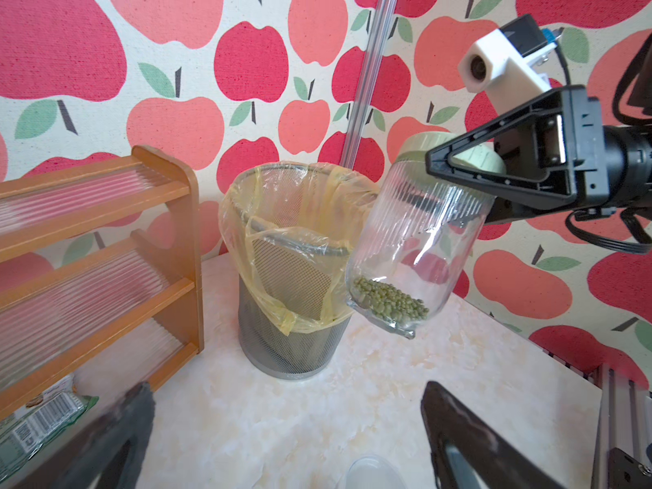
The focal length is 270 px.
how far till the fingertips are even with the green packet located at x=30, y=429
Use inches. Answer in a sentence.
The forward offset of the green packet located at x=30, y=429 from the gripper's fingertips along the approach axis is 5.0 in.
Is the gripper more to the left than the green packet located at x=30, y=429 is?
no
